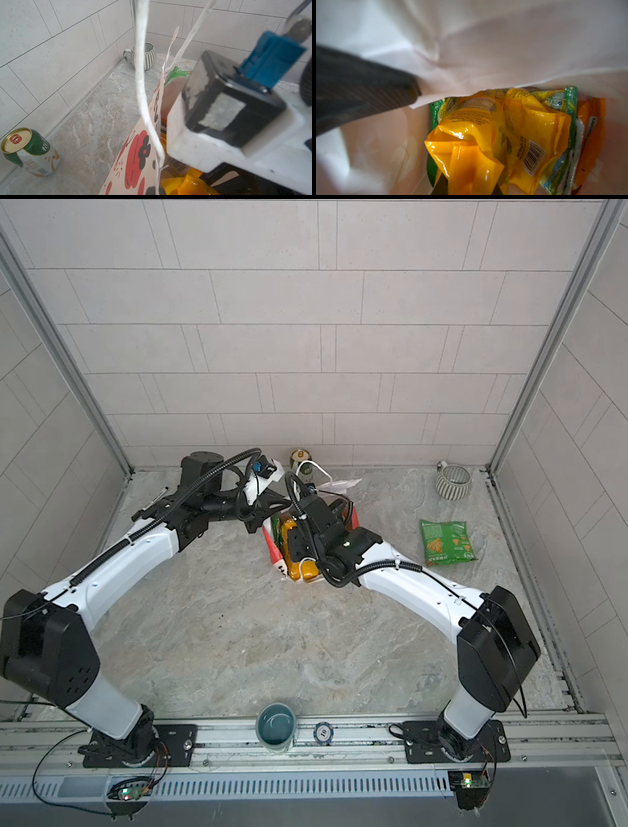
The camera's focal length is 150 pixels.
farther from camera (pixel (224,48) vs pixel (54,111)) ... pixel (224,48)
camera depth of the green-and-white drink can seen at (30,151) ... 28.5 centimeters
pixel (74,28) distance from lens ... 45.6 centimeters
